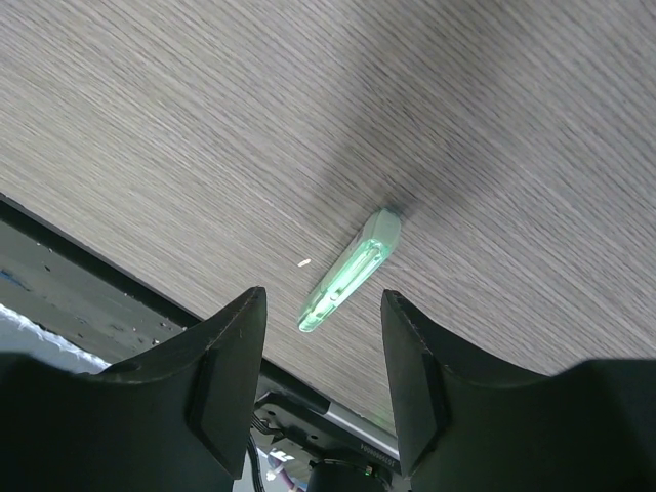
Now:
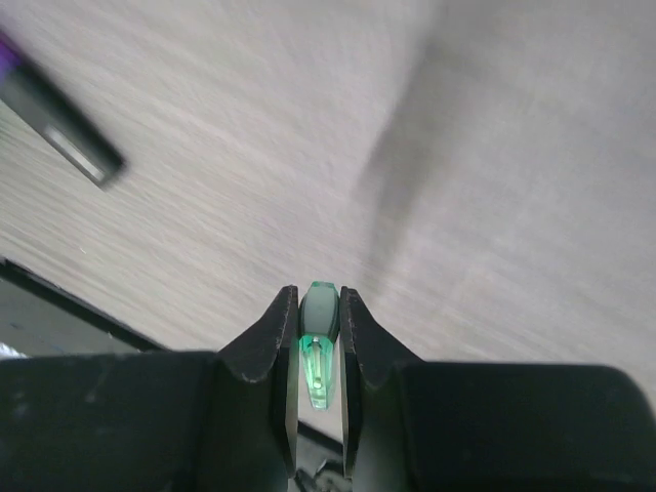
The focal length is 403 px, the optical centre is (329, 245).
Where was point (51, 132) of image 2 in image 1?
out of view
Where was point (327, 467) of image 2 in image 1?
[271, 400]
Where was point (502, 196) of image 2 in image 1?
[621, 69]
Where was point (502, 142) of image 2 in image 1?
out of view
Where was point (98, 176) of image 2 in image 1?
out of view
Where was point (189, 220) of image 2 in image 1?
[119, 49]
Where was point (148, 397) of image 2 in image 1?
on the gripper
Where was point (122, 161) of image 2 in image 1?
out of view
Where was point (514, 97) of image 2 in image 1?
out of view
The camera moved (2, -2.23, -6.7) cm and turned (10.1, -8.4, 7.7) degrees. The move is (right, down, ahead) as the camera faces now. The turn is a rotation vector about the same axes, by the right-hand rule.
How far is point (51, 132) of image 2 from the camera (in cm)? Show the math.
In image 1: out of view, so can't triangulate
Estimated depth ≈ 21.9 cm
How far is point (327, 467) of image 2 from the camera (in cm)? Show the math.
In image 1: (271, 400)
Lens distortion: small
With the camera's turn undone = (271, 400) rotated by (-10.1, 8.4, -7.7) degrees = (356, 490)
Disparity in x = 356 - 327 = 29 px
Pixels from centre = 356 - 329 = 27 px
Depth = (focal length × move right - pixels from centre × move ahead) / disparity = (403 × 2 - 27 × (-6.7)) / 29 = (806 - (-180.9)) / 29 = 986.9 / 29 = 34.0 cm
